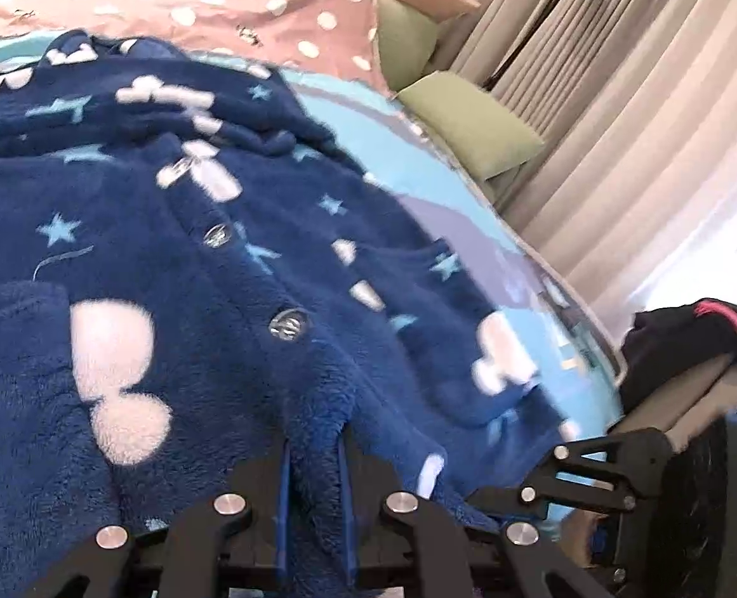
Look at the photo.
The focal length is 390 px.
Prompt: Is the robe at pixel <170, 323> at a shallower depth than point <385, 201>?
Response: yes

